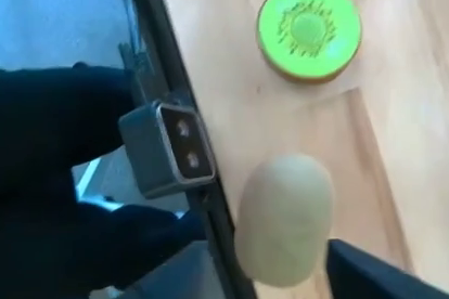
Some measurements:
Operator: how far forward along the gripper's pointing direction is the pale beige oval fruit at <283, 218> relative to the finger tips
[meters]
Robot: Estimated 0.046 meters.
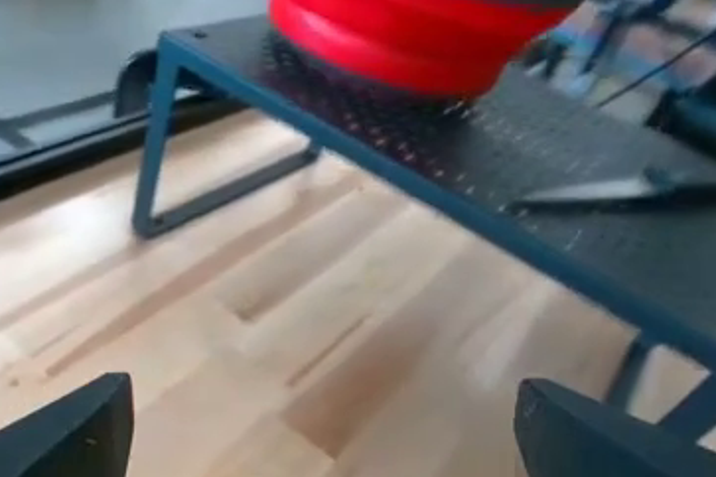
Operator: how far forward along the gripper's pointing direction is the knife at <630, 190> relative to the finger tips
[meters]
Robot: Estimated 0.222 meters.
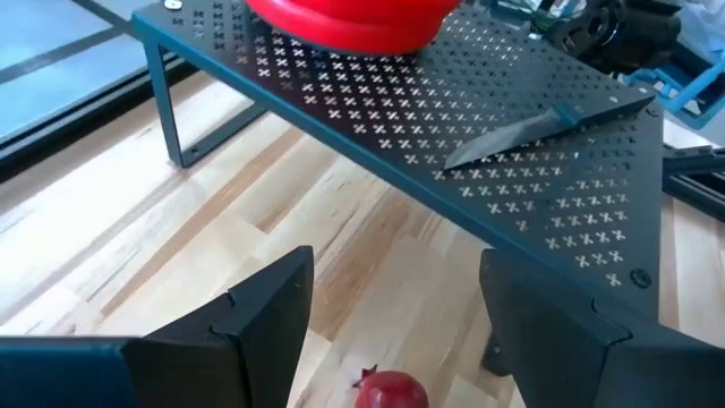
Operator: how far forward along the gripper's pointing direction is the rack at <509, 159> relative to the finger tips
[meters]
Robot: Estimated 0.108 meters.
